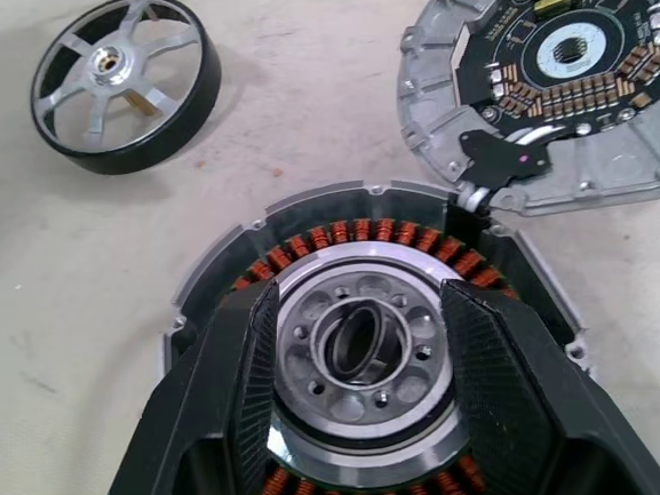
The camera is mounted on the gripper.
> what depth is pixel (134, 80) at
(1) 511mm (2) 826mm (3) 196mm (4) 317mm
3
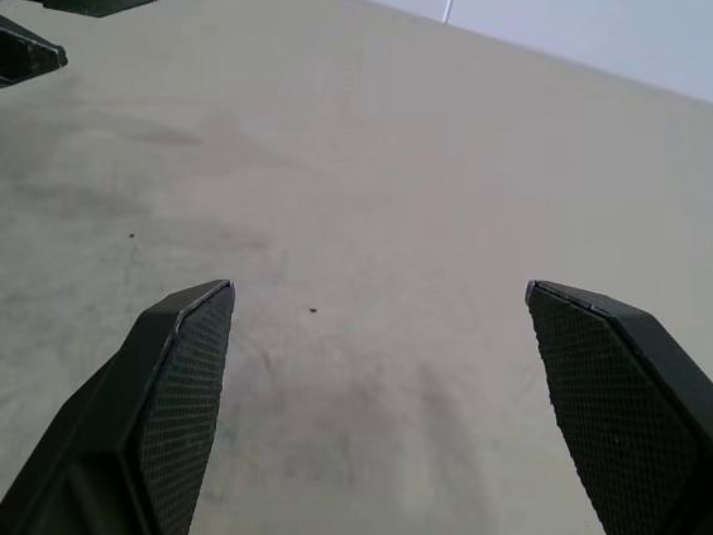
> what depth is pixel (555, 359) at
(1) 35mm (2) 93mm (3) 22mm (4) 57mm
2
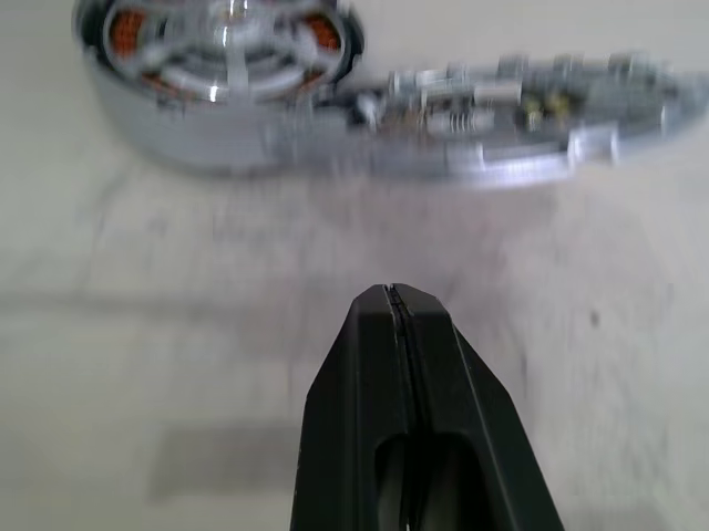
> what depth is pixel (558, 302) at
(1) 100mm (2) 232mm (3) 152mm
3
